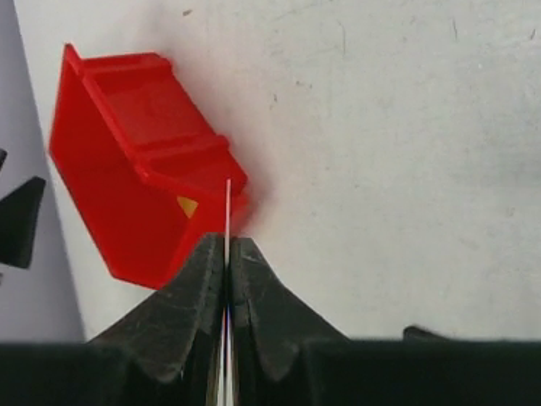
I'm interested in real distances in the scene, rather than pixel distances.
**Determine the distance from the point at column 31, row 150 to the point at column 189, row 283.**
0.746 m

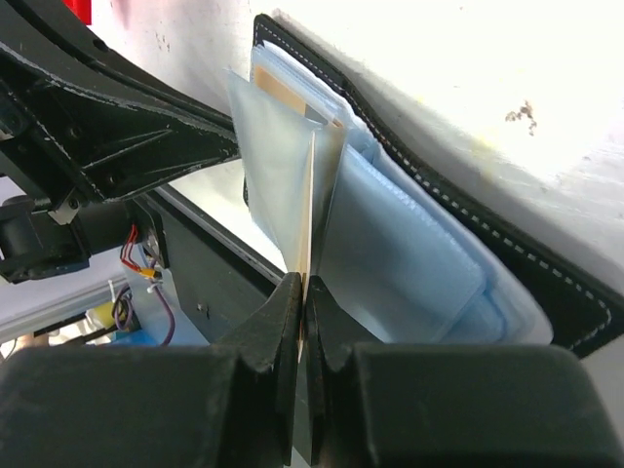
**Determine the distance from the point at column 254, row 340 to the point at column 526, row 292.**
0.067 m

